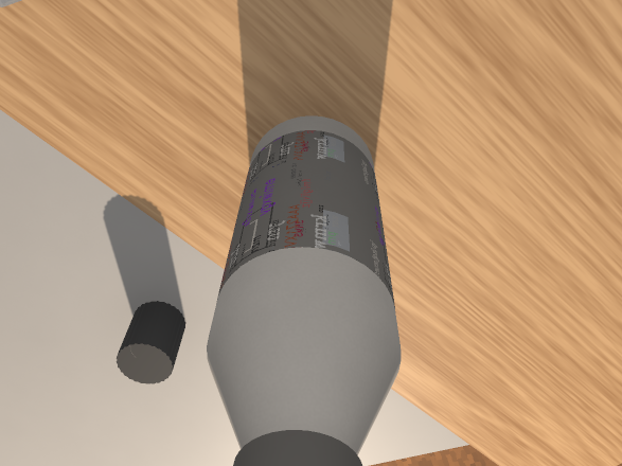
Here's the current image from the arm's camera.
**Question:** depth of the cap located at (152, 342)
(Unit: mm)
**Answer:** 278

**Question:** Camera distance of the bottle located at (304, 324) in mm?
**Answer:** 145

**Question:** Note to self: check how much farther the surface at (450, 392) is from the camera than the surface at (194, 89). (Unit: mm)
**Answer:** 93

**Question:** Tell which is farther away: the surface at (601, 19) or the surface at (102, 445).
**Answer:** surface at (102, 445)

